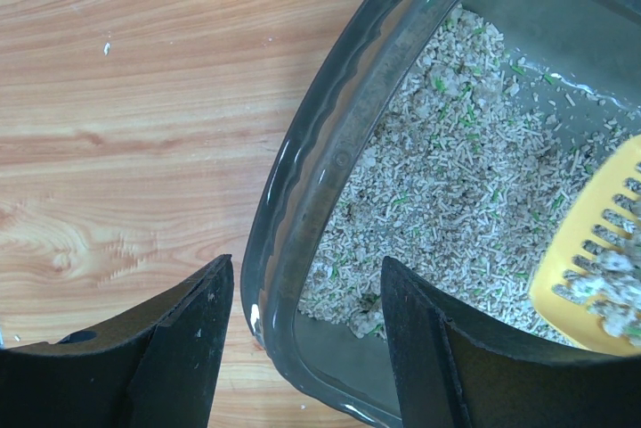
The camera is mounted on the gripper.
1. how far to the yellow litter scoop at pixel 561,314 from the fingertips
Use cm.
12.6 centimeters
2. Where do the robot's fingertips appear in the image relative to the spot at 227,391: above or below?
above
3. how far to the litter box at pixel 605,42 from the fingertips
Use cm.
18.9 centimeters
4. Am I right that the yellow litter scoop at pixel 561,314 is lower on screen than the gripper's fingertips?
yes
